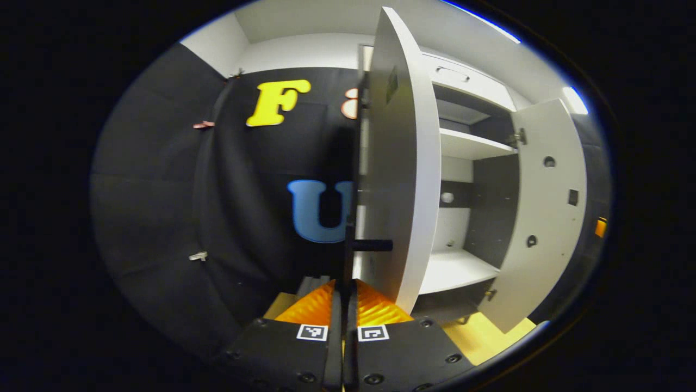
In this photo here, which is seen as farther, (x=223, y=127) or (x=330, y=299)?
(x=223, y=127)

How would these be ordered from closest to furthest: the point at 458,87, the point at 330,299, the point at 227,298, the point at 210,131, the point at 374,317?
the point at 374,317, the point at 330,299, the point at 458,87, the point at 210,131, the point at 227,298

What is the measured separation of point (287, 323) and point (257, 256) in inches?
30.28

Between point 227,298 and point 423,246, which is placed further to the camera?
point 227,298

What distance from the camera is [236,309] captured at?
2.091 feet

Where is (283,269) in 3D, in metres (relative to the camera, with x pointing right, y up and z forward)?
(-0.314, -0.366, 0.710)

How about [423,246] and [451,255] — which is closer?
[423,246]

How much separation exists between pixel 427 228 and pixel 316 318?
3.42 inches

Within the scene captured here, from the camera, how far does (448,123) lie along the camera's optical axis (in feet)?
1.923

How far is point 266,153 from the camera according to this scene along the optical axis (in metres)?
0.647

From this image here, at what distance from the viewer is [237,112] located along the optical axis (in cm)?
58.0

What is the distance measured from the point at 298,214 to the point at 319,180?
0.584ft

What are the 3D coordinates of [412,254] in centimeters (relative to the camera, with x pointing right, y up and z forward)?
(3.7, -3.7, 9.6)

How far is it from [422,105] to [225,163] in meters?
0.779

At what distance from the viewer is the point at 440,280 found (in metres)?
0.398

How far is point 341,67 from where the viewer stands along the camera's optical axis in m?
0.649

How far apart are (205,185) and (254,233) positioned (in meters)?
0.332

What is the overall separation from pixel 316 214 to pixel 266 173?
0.285 meters

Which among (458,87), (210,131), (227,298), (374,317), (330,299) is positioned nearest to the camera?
(374,317)

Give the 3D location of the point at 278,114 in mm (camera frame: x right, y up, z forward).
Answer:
(-316, 419, 632)

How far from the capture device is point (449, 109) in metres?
0.464

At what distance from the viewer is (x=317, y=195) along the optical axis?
2.274ft

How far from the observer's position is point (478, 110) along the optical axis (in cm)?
39.7
